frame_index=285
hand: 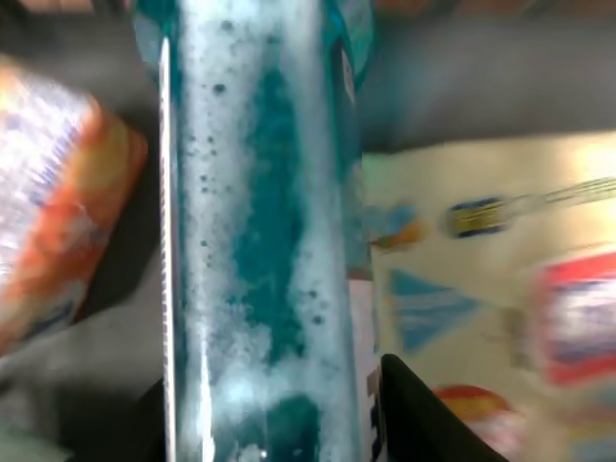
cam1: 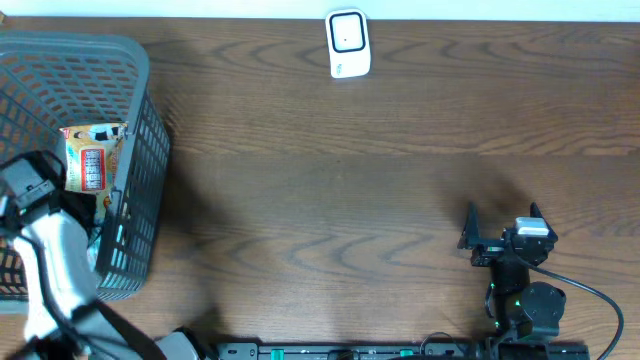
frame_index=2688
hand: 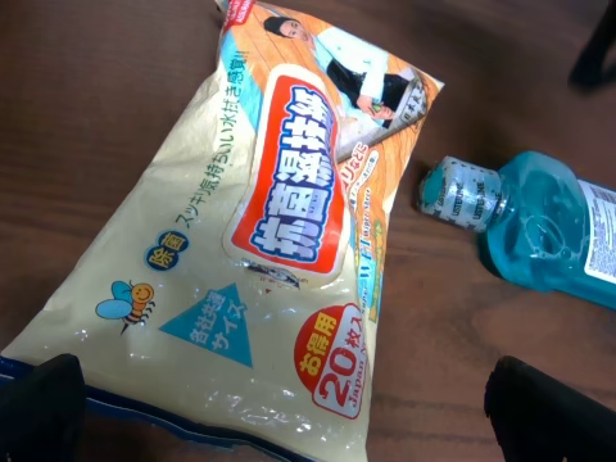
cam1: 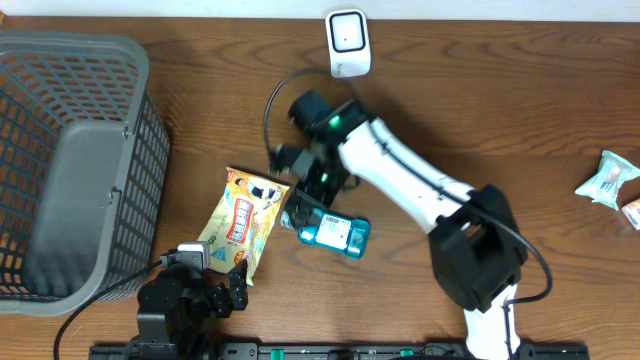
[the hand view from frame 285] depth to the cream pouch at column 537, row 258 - 138 mm
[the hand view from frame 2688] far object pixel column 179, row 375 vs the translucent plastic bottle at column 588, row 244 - the translucent plastic bottle at column 588, row 244
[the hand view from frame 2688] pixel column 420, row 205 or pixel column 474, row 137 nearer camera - pixel column 420, row 205
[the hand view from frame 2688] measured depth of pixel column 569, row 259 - 212 mm
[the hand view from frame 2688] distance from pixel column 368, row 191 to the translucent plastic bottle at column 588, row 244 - 111 mm
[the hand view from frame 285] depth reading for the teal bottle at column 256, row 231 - 62 mm
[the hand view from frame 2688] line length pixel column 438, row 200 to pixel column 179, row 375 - 158 mm
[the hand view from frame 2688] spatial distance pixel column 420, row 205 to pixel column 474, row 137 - 73 mm
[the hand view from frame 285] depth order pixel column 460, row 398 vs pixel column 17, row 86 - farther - pixel column 460, row 398
